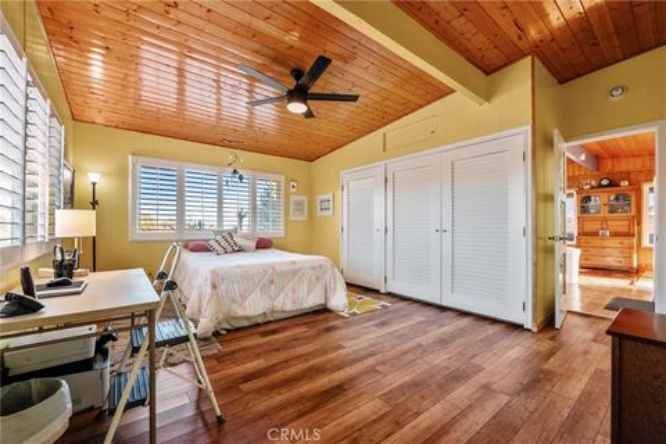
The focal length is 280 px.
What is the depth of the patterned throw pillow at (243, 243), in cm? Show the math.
Opposite edges: (233, 238), (256, 241)
Real span ≈ 39.2 cm
Apparent span = √((256 - 233)² + (241 - 238)²) = 23 px
Distance from the camera = focal length · real span / apparent span = 280 · 39.2 / 23 = 477.2 cm
